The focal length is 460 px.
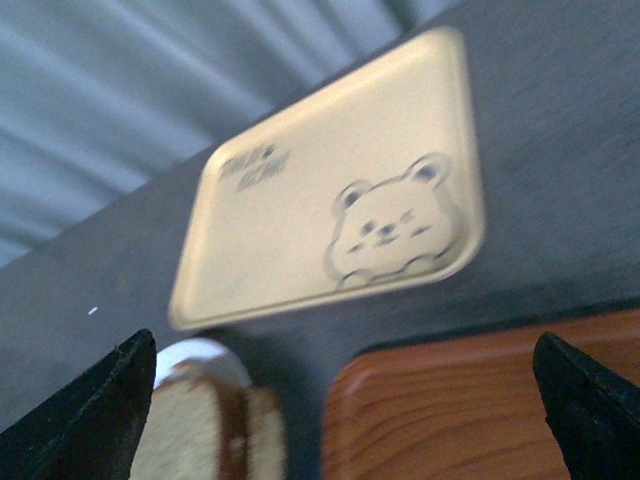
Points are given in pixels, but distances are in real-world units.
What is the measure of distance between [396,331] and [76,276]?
1.868 ft

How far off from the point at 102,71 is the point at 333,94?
0.260 meters

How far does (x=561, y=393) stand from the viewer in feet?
0.300

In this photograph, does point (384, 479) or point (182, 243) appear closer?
point (384, 479)

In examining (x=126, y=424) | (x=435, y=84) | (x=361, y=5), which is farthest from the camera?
(x=361, y=5)

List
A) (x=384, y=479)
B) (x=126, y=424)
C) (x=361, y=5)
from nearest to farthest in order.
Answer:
(x=126, y=424), (x=384, y=479), (x=361, y=5)

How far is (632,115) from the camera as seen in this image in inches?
10.49

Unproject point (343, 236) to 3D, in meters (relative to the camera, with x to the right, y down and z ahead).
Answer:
(0.019, -0.003, 0.366)

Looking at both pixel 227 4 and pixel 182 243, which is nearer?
pixel 227 4

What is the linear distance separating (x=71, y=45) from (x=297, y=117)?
0.250 m

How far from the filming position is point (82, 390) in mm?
76

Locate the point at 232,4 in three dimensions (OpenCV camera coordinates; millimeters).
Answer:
(-81, -217, 416)

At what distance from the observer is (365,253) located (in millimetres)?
343

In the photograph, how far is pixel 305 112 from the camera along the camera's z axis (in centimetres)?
48.8

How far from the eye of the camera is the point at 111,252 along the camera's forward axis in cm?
64.5

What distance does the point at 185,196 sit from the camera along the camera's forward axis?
58.3cm

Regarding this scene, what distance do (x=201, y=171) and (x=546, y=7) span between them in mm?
414

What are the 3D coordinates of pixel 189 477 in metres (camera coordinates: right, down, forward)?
(-0.068, 0.124, 0.234)

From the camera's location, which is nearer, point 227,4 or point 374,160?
point 374,160

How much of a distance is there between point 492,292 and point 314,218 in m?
0.176

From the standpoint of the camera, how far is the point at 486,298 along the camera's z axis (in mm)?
269

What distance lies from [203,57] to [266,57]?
2.66 inches

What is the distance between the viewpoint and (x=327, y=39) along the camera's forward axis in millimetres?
448
